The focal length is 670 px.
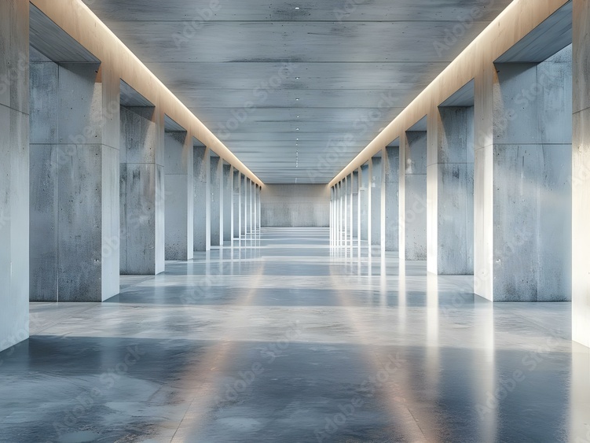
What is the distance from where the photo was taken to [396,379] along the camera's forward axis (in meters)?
7.29

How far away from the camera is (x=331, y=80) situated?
63.6 feet

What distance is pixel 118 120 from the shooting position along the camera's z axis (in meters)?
15.6

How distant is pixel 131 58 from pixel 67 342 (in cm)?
933

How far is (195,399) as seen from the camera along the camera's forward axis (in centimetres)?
652

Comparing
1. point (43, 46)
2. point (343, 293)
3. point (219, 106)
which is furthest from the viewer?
point (219, 106)

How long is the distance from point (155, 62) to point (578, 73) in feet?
36.0

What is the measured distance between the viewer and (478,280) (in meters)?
15.4

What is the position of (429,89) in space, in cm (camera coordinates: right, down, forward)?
(415, -407, 2073)

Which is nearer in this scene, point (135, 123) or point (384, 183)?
point (135, 123)

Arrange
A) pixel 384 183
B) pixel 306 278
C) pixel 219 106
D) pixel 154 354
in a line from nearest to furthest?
pixel 154 354 → pixel 306 278 → pixel 219 106 → pixel 384 183

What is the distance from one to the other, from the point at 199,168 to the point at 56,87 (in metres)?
17.1

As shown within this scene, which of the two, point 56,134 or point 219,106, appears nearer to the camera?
point 56,134

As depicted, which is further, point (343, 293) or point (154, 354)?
point (343, 293)

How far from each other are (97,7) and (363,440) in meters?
10.4

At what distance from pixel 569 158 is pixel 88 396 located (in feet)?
37.8

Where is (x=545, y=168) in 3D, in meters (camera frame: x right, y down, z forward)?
(5.36, -1.13, 14.37)

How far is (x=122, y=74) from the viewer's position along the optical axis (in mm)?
16033

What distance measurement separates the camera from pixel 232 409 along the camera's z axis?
6155 mm

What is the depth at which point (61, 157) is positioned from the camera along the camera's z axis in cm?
1420

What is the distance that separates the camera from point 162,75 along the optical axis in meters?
18.9

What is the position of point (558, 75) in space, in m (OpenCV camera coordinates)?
(5.71, -3.14, 14.52)

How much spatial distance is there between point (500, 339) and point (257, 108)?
1604 cm
